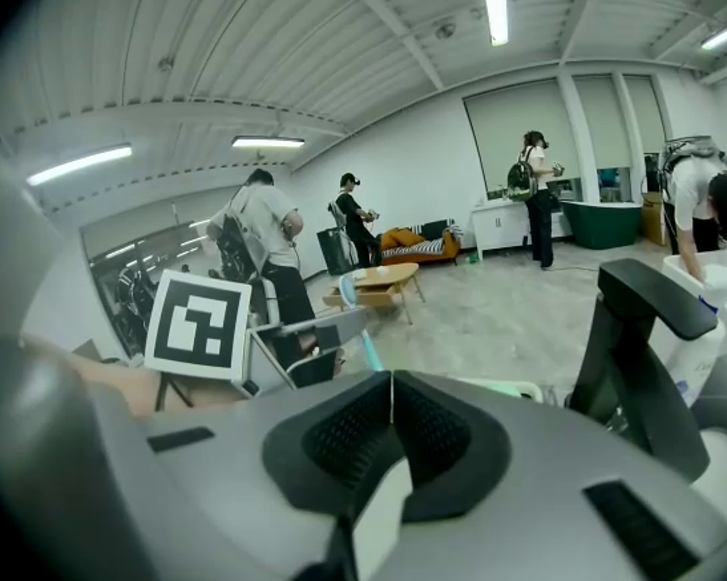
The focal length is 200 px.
By my estimate, the surface at 521,286 is 1.65 metres from the camera.
The z-distance from the camera to the surface at 348,128 is 3.00 metres.
The actual distance between the surface at 554,158 and the surface at 521,286 is close to 2.26 metres.
Along the camera's viewing axis, the surface at 403,206 is 3.40 metres out.
The surface at 330,180 appears at a camera distance of 3.93 metres.
Of the surface at 457,331 and the surface at 487,237, the one in front from the camera's view is the surface at 457,331.
Relative to the camera, the surface at 554,158 sits at a depth of 1.78 metres.
